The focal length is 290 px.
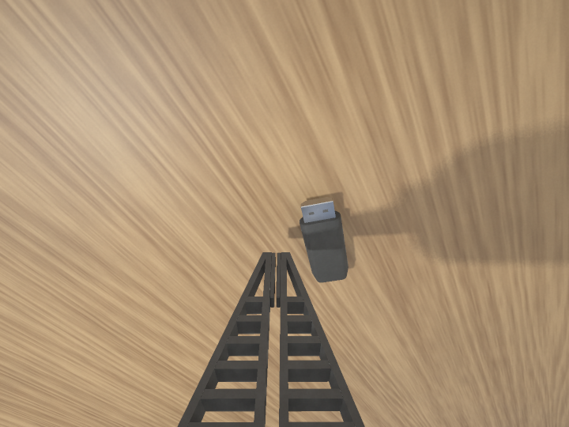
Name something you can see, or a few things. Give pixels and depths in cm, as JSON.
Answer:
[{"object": "plug", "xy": [324, 239], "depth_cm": 13.2}]

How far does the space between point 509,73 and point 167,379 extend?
27.7cm

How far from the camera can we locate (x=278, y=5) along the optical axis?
88 mm

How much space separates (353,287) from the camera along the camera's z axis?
0.533 feet

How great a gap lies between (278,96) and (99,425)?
1.164 feet

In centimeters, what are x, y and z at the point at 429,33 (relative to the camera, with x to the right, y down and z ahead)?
(4.7, -5.8, 9.2)

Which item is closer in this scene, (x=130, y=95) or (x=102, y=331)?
(x=130, y=95)

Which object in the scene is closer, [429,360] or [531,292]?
[531,292]

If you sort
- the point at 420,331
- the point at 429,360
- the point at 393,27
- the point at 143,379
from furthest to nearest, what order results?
the point at 143,379, the point at 429,360, the point at 420,331, the point at 393,27

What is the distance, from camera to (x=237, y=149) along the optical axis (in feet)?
0.379

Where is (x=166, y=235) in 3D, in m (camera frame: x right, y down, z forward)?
(-0.058, 0.011, 0.142)

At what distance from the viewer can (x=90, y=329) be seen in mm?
188

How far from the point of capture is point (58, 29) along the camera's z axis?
9.3cm

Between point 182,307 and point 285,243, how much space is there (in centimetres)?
8.1

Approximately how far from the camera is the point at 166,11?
0.090 meters

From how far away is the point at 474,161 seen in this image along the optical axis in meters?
0.118

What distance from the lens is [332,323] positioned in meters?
0.182

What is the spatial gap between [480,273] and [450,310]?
0.032 meters
